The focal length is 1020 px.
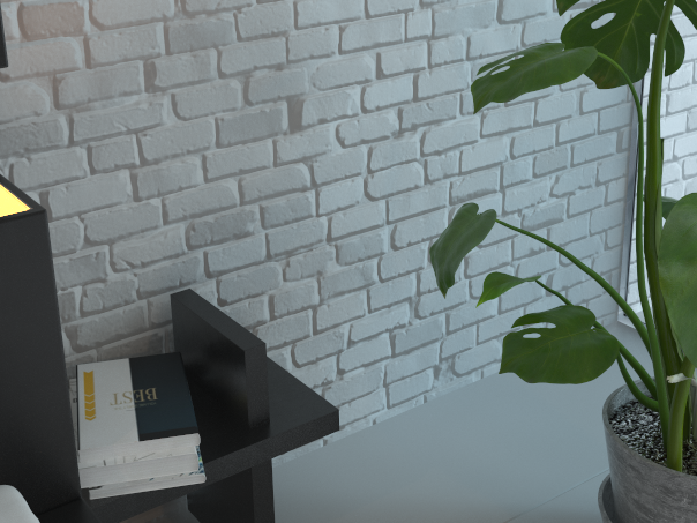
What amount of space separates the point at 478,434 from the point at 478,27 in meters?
0.84

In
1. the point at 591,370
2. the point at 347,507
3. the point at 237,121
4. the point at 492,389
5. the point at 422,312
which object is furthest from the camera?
the point at 492,389

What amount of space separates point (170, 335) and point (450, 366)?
738 millimetres

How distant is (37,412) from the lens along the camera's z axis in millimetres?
1363

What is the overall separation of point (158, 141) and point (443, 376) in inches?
36.9

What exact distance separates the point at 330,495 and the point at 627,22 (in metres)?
1.02

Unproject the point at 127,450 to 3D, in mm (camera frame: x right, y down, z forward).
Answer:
(-325, 277, 1506)

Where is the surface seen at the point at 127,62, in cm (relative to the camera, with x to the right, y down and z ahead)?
(-35, -32, 160)

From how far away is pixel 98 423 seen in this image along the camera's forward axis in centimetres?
155

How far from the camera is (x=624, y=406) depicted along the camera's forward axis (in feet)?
5.99

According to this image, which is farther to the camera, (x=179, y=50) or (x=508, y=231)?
(x=508, y=231)

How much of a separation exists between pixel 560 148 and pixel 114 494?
4.22ft

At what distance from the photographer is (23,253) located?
1.27 meters

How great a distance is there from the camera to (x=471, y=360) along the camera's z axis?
2.35m

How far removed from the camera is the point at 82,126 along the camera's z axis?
158 cm

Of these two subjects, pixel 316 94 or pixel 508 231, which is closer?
pixel 316 94

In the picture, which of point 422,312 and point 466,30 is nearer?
point 466,30

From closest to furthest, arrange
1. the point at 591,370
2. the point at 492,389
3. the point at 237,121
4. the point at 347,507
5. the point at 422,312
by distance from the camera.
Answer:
the point at 591,370 < the point at 237,121 < the point at 347,507 < the point at 422,312 < the point at 492,389

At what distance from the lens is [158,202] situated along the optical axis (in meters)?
1.72

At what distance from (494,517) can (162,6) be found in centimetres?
110

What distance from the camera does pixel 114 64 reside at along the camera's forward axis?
158 centimetres

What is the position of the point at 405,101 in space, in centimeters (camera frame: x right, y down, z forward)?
(11, -31, 198)

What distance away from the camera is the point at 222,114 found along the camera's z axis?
1738 millimetres
